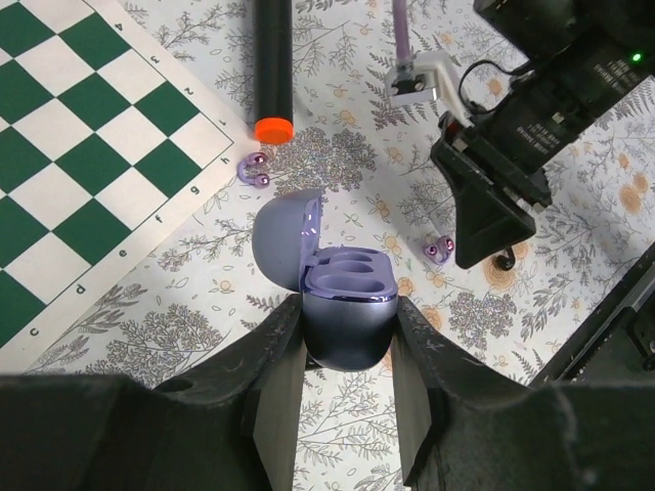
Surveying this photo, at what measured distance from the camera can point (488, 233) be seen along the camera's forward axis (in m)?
0.354

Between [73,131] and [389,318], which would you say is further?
[73,131]

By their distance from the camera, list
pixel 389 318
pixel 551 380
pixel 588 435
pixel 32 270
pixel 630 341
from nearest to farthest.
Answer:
pixel 588 435, pixel 389 318, pixel 32 270, pixel 551 380, pixel 630 341

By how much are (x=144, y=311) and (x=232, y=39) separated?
0.837 feet

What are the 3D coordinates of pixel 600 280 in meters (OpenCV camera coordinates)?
(0.323, 0.042, 0.499)

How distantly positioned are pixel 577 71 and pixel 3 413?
0.329 meters

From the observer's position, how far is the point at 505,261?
0.444 m

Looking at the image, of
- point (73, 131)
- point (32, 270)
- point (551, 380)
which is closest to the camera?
point (32, 270)

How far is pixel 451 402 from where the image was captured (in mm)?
62

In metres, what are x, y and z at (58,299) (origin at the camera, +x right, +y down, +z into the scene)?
(-0.183, 0.037, 0.310)

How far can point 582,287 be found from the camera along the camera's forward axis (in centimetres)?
48.6

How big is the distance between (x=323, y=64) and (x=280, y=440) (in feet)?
1.327

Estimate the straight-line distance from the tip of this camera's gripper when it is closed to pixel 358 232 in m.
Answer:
0.258

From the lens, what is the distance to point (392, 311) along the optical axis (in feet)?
0.400

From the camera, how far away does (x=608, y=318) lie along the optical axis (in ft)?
1.611

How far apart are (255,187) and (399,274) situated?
0.152 meters

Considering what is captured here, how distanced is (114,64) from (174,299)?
19.6 centimetres

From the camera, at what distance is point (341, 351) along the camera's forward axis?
4.80 inches

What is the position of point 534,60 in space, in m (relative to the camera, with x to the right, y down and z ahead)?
(0.136, -0.121, 0.280)

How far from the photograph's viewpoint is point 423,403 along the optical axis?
8.4cm

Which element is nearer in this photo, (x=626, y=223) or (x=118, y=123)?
(x=118, y=123)

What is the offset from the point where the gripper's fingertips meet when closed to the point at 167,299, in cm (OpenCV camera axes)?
(-12.6, 2.0, 18.5)

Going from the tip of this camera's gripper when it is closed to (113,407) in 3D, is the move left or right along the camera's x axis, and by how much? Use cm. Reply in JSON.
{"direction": "left", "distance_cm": 2.5}

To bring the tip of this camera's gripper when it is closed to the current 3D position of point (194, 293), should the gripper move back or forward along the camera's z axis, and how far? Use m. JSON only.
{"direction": "forward", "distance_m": 0.193}

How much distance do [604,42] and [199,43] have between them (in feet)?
1.047

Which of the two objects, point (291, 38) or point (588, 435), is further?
point (291, 38)

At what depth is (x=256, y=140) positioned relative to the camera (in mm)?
390
